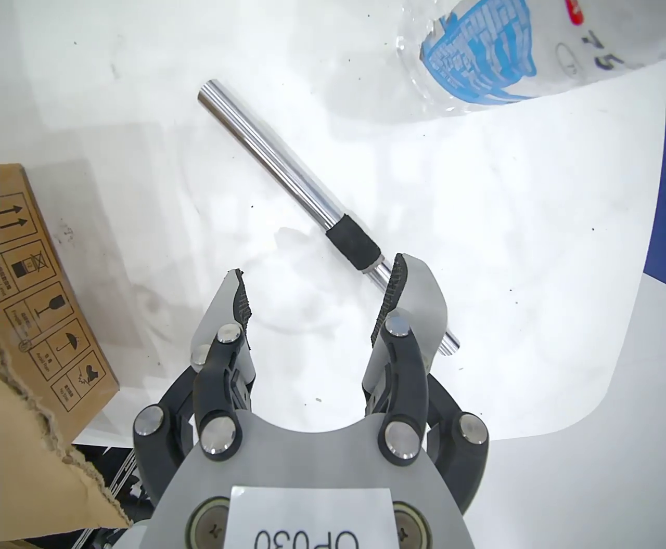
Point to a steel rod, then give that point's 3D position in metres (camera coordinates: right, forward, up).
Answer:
(270,155), at (-0.030, 0.147, 0.067)

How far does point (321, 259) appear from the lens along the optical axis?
6.81 inches

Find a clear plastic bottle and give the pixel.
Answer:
(494, 48)

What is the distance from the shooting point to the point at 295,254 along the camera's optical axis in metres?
0.174

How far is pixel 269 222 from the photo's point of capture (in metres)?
0.167

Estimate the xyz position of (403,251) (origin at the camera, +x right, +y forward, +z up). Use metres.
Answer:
(0.054, 0.163, 0.010)

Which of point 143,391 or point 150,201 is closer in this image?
point 150,201

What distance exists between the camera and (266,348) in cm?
21.4

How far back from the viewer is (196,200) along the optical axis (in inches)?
6.56

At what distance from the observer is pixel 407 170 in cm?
14.2

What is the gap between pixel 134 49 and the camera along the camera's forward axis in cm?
13.2

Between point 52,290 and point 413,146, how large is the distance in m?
0.296

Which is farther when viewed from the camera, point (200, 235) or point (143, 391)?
point (143, 391)

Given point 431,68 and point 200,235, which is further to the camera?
point 200,235

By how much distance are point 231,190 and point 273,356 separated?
0.460 feet

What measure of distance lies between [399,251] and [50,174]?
0.257 m

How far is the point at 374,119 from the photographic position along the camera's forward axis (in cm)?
13.4

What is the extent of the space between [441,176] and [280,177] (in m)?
0.096

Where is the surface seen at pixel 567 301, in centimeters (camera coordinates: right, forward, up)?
(17.4, 16.0, -2.4)
